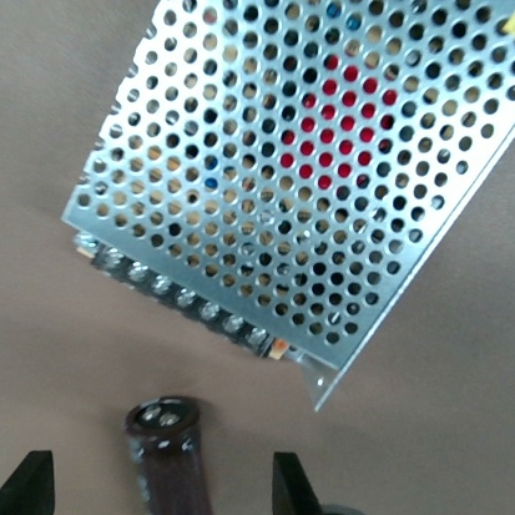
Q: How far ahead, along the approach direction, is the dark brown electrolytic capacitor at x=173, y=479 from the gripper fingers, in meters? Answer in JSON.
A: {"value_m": 0.019}
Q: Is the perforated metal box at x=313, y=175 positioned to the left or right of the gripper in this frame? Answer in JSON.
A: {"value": "right"}
